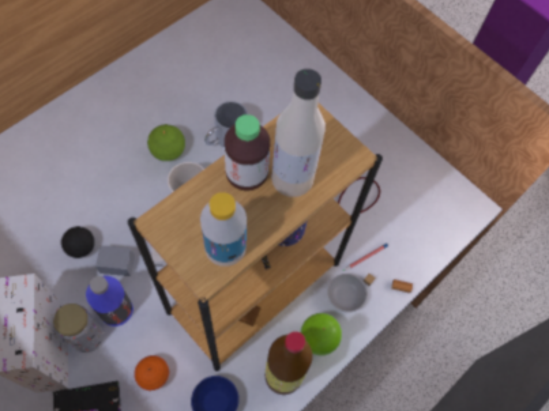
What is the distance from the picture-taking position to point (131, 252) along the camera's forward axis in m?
1.259

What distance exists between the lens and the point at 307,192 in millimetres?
865

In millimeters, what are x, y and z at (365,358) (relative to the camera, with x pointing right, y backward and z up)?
(305, -2032, -511)

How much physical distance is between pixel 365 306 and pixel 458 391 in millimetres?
734

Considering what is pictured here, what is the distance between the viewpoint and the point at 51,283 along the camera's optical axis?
1.263 m

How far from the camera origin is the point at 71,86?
146.3 centimetres

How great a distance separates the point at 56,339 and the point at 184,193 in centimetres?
47.2

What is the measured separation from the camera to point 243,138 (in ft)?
2.505

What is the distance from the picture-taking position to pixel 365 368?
201.9cm

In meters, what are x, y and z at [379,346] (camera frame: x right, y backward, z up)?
(0.354, -2.051, -0.475)

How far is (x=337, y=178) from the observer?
877 mm

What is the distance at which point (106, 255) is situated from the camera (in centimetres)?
124.7

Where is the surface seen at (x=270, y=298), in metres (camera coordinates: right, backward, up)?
(-0.008, -1.253, -0.191)

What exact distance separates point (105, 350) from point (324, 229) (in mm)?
503

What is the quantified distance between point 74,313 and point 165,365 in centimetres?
19.7

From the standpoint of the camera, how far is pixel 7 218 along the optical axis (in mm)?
1320
